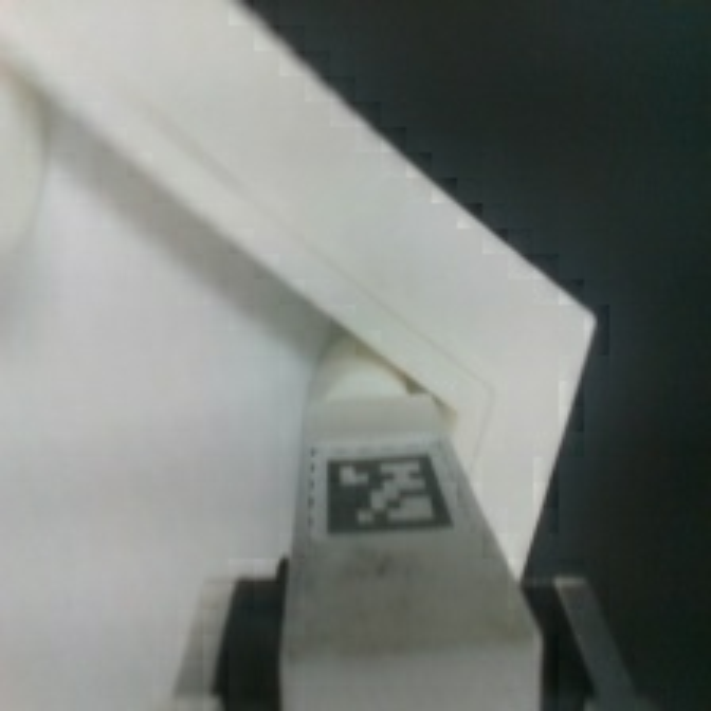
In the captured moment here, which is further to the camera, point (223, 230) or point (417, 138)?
point (417, 138)

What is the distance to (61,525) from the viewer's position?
0.508ft

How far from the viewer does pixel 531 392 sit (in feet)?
0.432

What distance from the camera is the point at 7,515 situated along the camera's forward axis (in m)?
0.153

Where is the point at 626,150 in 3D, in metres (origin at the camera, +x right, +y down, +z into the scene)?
(0.081, -0.034, 0.153)

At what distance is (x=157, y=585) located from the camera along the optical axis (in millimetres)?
159

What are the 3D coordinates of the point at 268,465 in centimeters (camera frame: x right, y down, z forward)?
(-2.9, 2.0, 15.6)

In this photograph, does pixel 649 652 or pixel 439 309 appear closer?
pixel 439 309

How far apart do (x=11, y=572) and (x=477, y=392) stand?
5.72 inches

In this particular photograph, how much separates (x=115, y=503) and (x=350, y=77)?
0.334 ft

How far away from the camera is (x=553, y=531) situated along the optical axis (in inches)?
6.62

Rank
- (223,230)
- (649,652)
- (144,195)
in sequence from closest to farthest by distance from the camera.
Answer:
(223,230) → (144,195) → (649,652)

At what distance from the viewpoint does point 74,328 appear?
14.7 cm

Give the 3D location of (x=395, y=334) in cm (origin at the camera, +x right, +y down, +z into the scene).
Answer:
(0.9, -0.2, 12.8)

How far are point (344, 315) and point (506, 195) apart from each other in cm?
5.9

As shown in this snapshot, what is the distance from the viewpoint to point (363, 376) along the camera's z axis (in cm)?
13.4

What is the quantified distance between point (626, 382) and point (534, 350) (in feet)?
0.173

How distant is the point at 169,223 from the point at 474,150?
90 mm

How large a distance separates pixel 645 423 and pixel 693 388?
1.7cm

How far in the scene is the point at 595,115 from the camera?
15.1 cm

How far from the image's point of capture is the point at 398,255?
12.5cm

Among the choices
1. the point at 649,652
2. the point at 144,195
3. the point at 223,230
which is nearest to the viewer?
the point at 223,230
